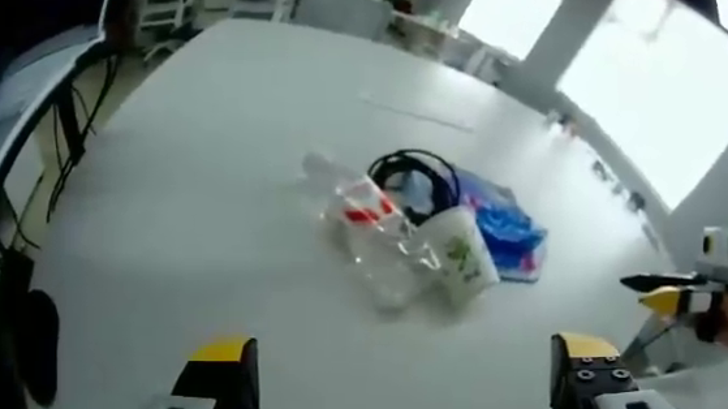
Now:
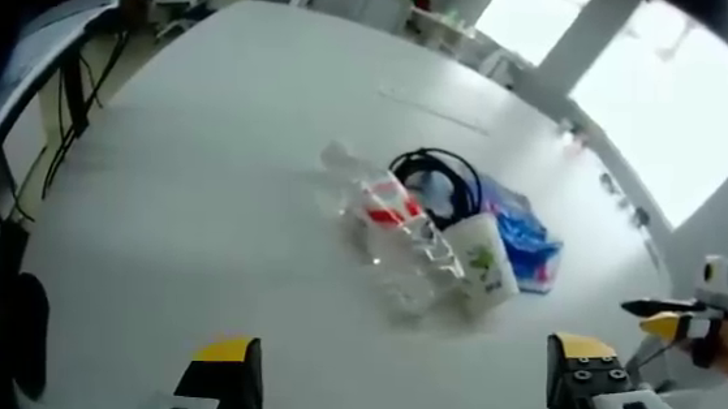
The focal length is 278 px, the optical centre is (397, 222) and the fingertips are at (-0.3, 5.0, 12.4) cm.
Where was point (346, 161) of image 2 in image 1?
[325, 166]
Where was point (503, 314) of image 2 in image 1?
[488, 303]
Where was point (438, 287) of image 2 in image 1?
[420, 280]
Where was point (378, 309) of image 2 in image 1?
[362, 306]
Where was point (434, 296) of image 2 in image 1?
[416, 289]
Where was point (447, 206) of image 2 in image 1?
[427, 203]
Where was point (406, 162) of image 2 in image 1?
[385, 164]
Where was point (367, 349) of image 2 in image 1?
[353, 343]
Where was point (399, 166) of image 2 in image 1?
[378, 168]
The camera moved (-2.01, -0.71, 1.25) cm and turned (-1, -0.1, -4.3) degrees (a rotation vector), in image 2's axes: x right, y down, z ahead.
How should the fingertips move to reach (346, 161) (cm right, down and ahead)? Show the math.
Match in image 1: (325, 166)
Lens distortion: too large to triangulate
Estimated depth: about 27.7 cm
Right of the camera: about -5.2 cm
Down from the camera: about -6.3 cm
From the fingertips = (right, down, depth) - fingertips = (-5.2, -6.3, 27.7) - (-0.3, 5.0, 12.4) = (-4.9, -11.3, 15.3) cm
Would the fingertips close on that exact spot? no
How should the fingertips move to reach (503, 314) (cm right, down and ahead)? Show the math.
Match in image 1: (488, 303)
Lens distortion: too large to triangulate
Estimated depth: about 28.2 cm
Right of the camera: about 11.8 cm
Down from the camera: about 10.3 cm
From the fingertips = (right, down, depth) - fingertips = (11.8, 10.3, 28.2) - (-0.3, 5.0, 12.4) = (12.1, 5.3, 15.8) cm
Would the fingertips close on that exact spot? no
